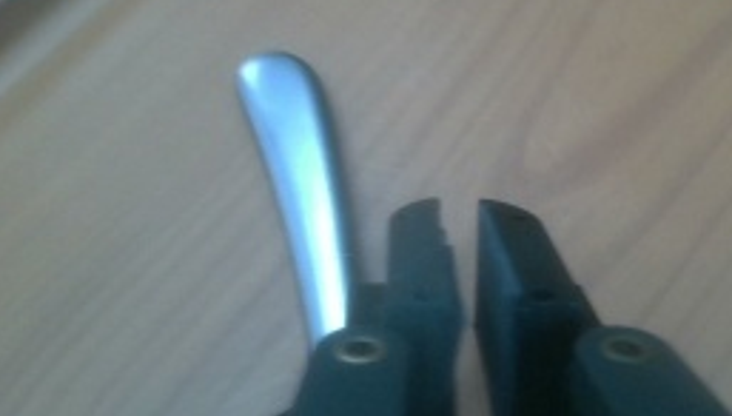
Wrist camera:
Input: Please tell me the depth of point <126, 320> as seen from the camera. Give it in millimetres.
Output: about 129mm
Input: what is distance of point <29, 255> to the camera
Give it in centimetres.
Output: about 13.5cm
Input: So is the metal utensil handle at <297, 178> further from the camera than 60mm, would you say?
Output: yes
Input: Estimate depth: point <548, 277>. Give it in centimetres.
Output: about 8.1cm
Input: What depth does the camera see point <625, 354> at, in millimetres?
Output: about 70mm
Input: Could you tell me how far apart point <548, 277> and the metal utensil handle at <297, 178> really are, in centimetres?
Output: about 6.7cm
